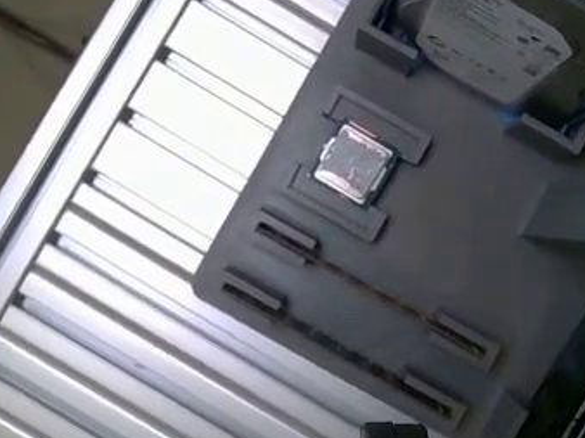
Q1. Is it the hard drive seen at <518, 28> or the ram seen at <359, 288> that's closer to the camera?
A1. hard drive

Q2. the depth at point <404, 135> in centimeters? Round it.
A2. 36

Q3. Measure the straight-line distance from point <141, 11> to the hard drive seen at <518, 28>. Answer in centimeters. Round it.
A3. 22

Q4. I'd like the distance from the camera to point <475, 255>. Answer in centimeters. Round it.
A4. 36

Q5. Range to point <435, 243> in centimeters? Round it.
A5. 36

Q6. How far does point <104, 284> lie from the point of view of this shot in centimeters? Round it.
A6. 38

